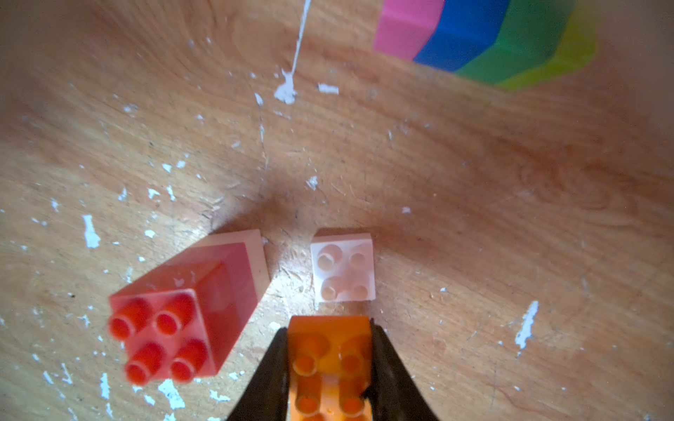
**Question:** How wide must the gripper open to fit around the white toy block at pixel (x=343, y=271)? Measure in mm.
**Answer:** Something like 32 millimetres.

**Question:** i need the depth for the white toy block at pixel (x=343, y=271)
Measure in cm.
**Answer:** 12.7 centimetres.

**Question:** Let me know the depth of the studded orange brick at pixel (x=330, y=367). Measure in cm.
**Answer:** Somewhere near 8.6 centimetres.

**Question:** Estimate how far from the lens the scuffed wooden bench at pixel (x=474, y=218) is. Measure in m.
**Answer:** Approximately 0.122 metres.

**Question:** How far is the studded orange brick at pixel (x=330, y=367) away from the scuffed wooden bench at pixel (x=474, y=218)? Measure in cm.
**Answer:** I get 9.6 centimetres.

